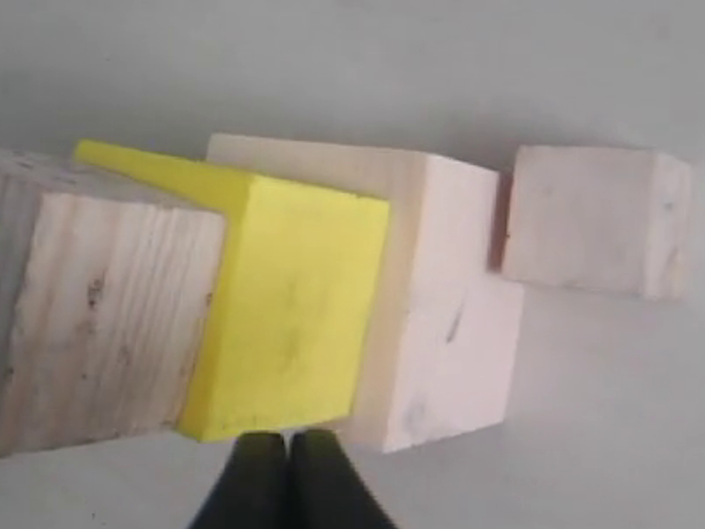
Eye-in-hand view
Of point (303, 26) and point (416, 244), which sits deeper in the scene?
Point (303, 26).

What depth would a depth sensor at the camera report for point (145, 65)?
15.6 inches.

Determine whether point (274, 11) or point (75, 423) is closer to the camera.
Point (75, 423).

